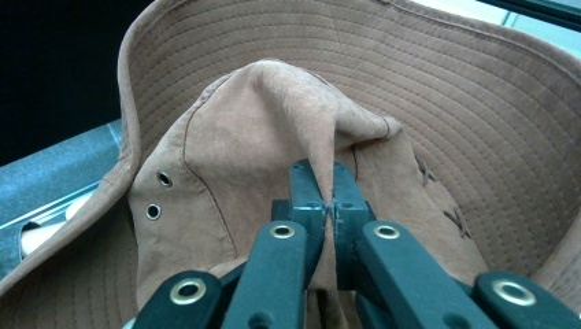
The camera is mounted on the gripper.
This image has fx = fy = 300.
farther from viewpoint point x=29, y=45 vs point x=25, y=163: Point x=25, y=163.
range point x=25, y=163 to point x=60, y=110: 0.4 m.
depth to point x=47, y=158: 1.4 m.
